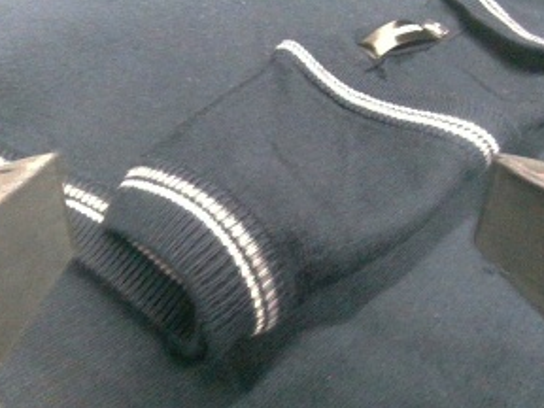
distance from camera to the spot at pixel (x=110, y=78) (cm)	18.1
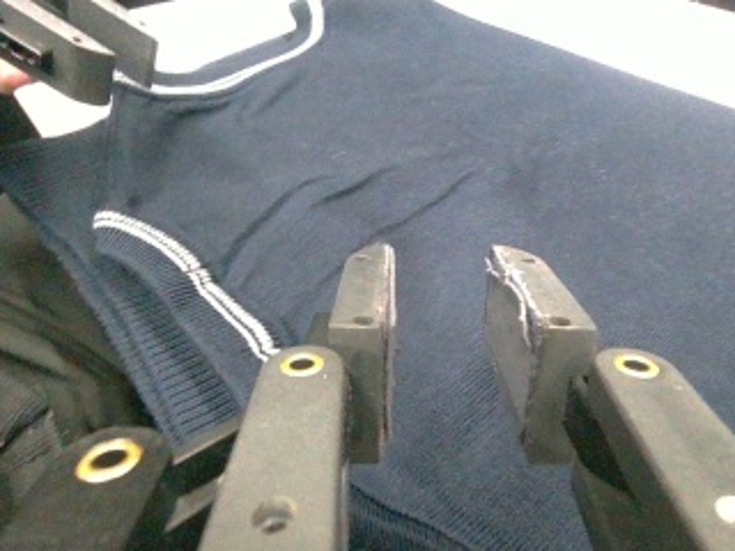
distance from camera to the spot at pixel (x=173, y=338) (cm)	18.7
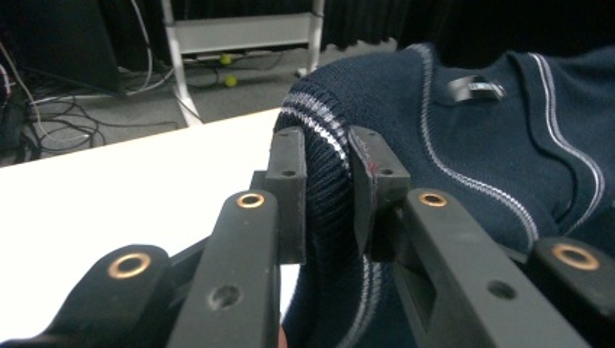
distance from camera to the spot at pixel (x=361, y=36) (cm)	237.0
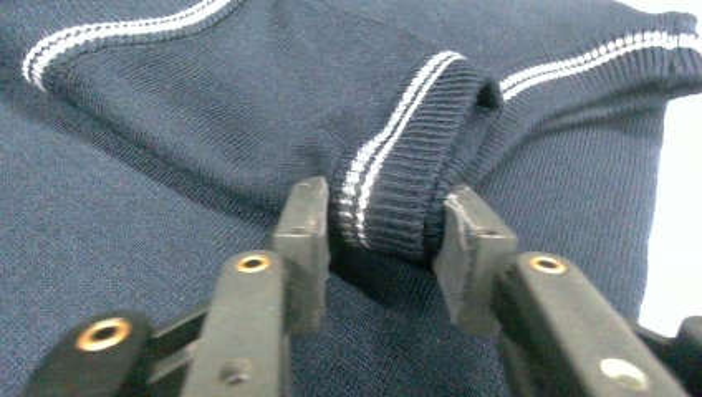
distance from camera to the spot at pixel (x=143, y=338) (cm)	5.7
